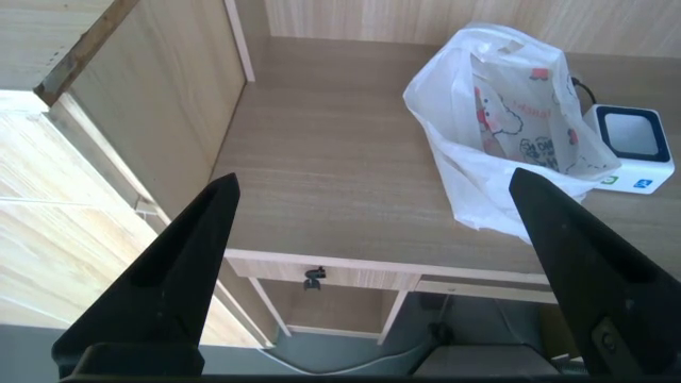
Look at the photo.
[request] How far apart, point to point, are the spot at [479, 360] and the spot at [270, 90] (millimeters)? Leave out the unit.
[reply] 896
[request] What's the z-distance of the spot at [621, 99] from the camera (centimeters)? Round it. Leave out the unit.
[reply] 60
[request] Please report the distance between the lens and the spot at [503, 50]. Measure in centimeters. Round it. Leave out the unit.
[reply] 53
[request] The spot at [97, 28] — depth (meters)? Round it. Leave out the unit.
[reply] 0.27
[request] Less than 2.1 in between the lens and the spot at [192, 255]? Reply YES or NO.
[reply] NO
